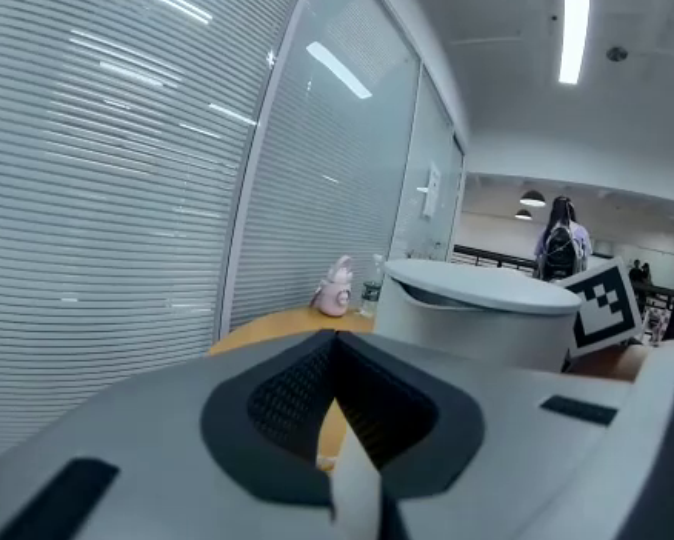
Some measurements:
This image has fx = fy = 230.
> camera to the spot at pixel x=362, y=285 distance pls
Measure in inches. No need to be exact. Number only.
54
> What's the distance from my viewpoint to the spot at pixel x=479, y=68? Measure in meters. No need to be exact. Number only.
2.07
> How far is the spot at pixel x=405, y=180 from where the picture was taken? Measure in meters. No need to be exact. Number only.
1.43
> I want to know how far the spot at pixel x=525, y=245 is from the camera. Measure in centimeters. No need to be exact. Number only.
418
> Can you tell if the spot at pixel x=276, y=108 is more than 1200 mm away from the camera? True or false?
False
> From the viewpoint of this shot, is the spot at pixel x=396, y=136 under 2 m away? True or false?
True
